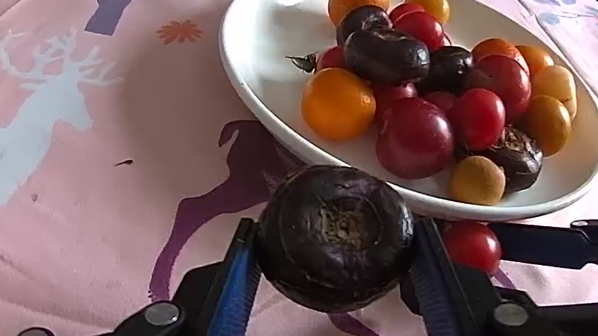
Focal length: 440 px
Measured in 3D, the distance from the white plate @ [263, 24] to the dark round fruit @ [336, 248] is 0.205 m.
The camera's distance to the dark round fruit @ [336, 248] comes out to 0.107 m.
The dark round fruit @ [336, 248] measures 0.039 m across.
